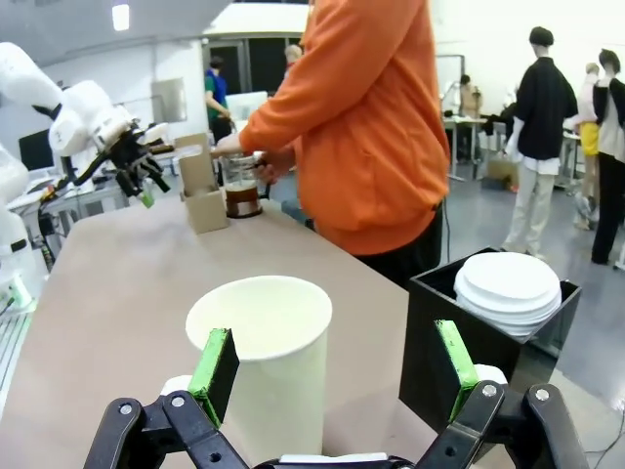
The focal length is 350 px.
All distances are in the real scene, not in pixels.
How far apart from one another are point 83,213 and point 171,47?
4.816 meters

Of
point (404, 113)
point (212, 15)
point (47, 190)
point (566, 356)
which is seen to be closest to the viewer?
point (404, 113)

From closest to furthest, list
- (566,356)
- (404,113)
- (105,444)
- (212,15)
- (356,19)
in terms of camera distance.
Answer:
(105,444)
(356,19)
(404,113)
(566,356)
(212,15)

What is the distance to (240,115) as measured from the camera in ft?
16.219

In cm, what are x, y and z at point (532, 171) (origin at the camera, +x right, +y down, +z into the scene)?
(157.1, -50.8, 216.5)

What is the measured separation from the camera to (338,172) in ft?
2.200

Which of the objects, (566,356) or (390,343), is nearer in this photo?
(390,343)

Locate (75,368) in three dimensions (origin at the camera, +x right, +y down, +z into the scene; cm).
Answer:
(-31.4, 16.7, 37.7)

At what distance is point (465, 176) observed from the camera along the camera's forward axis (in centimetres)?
487.6

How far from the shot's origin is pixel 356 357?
396 millimetres

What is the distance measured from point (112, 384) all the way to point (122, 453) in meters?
0.369

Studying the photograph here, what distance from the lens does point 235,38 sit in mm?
5792

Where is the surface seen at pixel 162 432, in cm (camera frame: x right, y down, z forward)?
(-4.2, 5.3, 8.4)

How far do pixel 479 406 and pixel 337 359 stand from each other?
1.076ft

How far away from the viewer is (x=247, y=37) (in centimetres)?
585.9

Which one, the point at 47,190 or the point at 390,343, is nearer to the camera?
the point at 390,343

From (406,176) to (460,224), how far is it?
9.613 feet

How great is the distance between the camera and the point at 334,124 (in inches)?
25.64

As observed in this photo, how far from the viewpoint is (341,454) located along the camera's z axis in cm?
27.4

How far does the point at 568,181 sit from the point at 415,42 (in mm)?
4732

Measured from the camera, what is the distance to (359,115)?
62.3 centimetres

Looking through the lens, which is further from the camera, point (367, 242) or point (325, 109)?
point (367, 242)

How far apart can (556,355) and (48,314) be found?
73.1 cm
